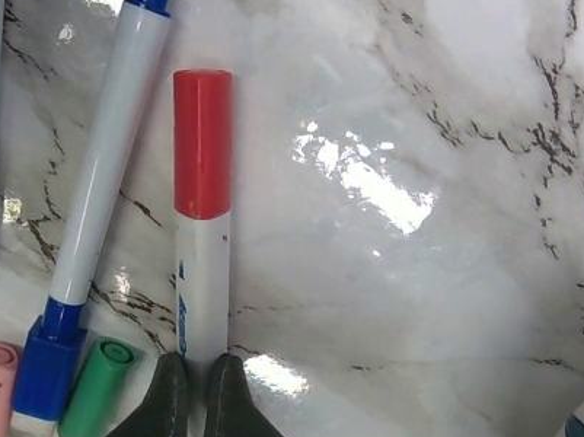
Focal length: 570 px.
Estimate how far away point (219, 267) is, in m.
0.13
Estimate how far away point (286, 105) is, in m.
0.13
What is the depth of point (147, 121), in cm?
12.7
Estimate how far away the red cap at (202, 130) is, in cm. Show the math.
Actual size ≈ 3.0 cm
Edges: (202, 70), (204, 218)
Apparent size = sqrt((204 - 202)^2 + (218 - 70)^2) = 148 px
Distance from the camera = focal length * actual size / apparent size = 570 * 3.0 / 148 = 11.6 cm
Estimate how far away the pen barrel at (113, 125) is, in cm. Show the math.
Actual size ≈ 6.6 cm
Edges: (63, 301), (147, 9)
Apparent size = sqrt((147 - 63)^2 + (301 - 9)^2) = 304 px
Distance from the camera = focal length * actual size / apparent size = 570 * 6.6 / 304 = 12.4 cm
